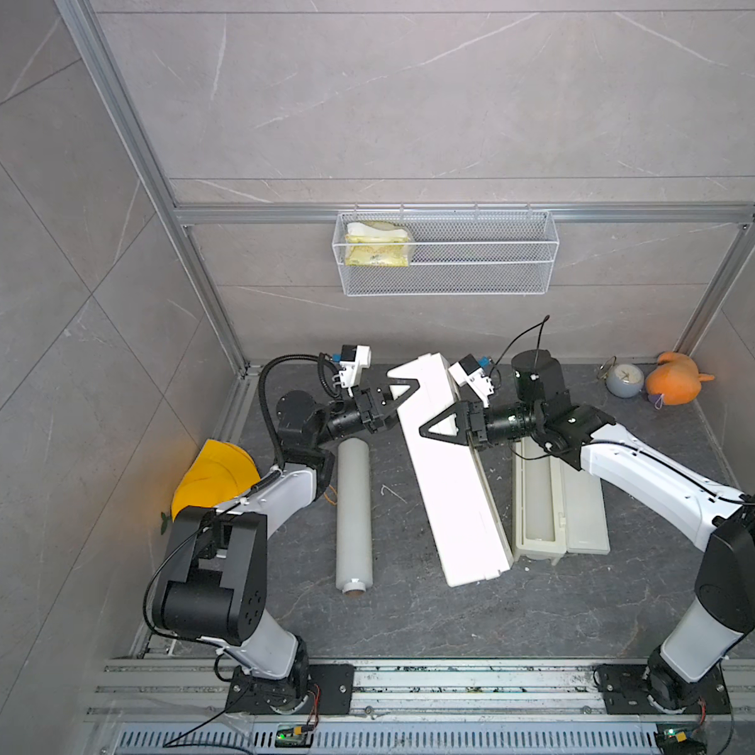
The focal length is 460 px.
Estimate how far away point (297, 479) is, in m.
0.629
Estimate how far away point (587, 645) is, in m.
0.800
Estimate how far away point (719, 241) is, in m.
0.999
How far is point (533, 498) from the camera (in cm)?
90.6
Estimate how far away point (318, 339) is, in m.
1.204
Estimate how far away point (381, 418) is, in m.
0.686
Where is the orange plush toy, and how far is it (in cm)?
(677, 378), 109.0 cm
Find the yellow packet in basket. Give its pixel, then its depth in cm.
(386, 245), 88.3 cm
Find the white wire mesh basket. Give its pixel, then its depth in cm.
(401, 253), 87.8 cm
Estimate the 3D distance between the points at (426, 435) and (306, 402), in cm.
18.0
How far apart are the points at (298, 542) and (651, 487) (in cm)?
68.1
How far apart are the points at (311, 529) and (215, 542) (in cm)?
44.4
